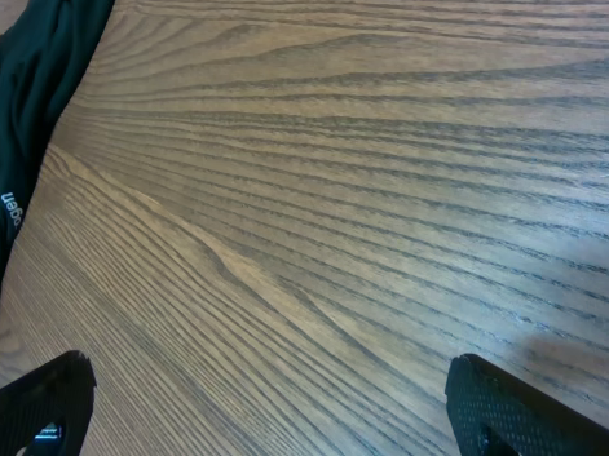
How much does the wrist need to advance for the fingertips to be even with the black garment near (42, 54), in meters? roughly 0.328m
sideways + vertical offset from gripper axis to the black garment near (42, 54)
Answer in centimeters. left 20.6cm and up 5.3cm
